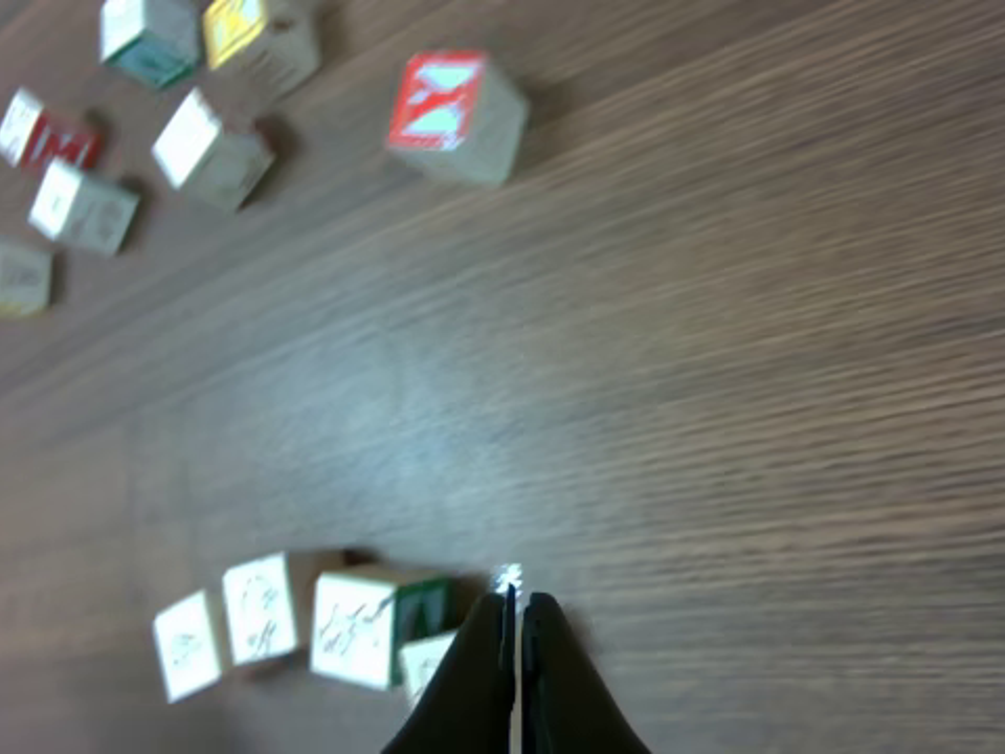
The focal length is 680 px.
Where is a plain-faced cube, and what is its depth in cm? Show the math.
Pixel: (214, 158)
Edge pixels: (184, 192), (231, 128)
Size in the image = sqrt((231 - 184)**2 + (192 - 128)**2) = 79 px
Real size ~ 3.3 cm
Depth = focal length * real size / size in the image = 680 * 3.3 / 79 = 28.4 cm
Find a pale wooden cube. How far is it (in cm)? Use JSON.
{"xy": [5, 273], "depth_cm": 34.2}
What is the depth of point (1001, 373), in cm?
16.1
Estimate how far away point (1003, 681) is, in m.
0.154
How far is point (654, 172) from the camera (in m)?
0.209
